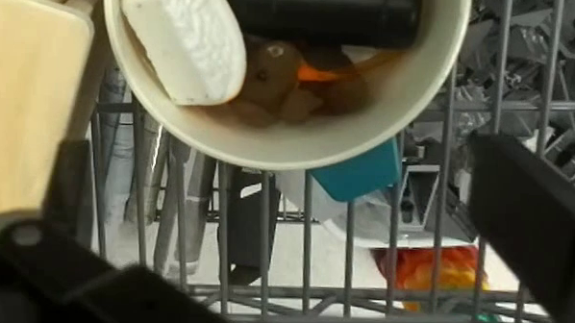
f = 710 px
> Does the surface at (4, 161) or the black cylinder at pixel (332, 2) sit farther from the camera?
the black cylinder at pixel (332, 2)
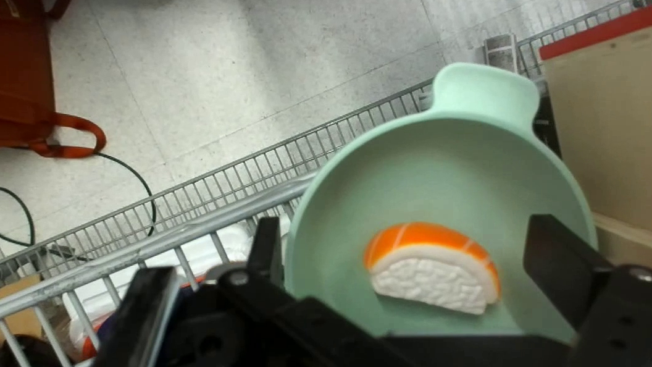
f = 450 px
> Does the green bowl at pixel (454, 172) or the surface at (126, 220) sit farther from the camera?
the surface at (126, 220)
